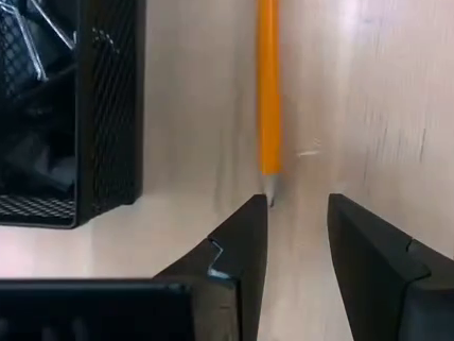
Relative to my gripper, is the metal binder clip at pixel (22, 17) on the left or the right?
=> Left
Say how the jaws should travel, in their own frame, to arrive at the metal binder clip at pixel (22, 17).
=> Left 9.6 cm, up 5.9 cm, forward 2.8 cm
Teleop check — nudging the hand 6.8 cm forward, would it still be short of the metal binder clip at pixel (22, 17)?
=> No
